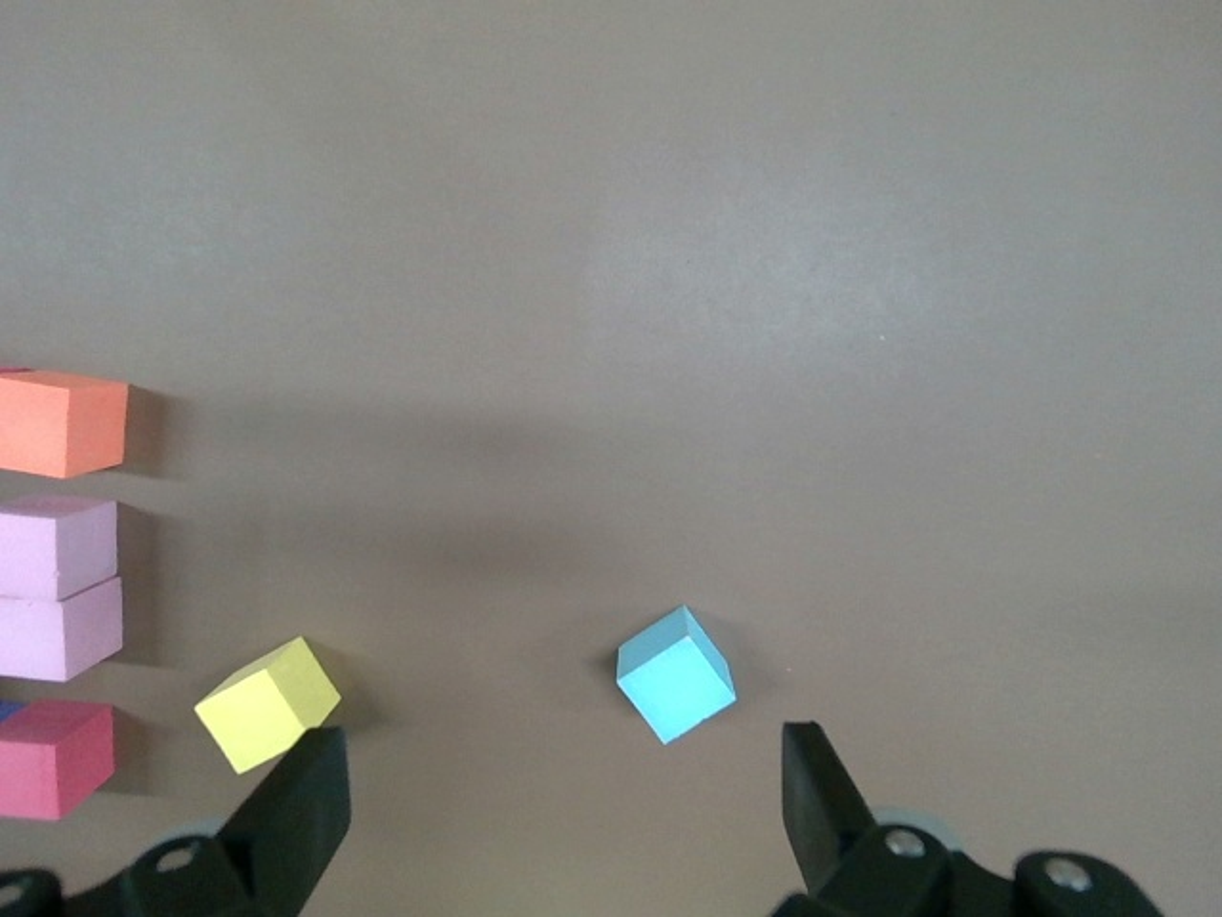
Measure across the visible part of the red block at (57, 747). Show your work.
Actual size ≈ 8.6 cm
Endpoints: (57, 702), (57, 818)
Size in the image = 818 - 702 = 116 px
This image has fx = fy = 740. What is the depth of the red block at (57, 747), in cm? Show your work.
Depth = focal length * actual size / size in the image = 740 * 8.6 / 116 = 54.9 cm
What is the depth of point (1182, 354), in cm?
51.8
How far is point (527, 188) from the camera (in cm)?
51.2
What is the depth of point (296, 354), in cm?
53.6
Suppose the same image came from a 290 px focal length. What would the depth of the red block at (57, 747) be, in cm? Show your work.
Depth = focal length * actual size / size in the image = 290 * 8.6 / 116 = 21.5 cm
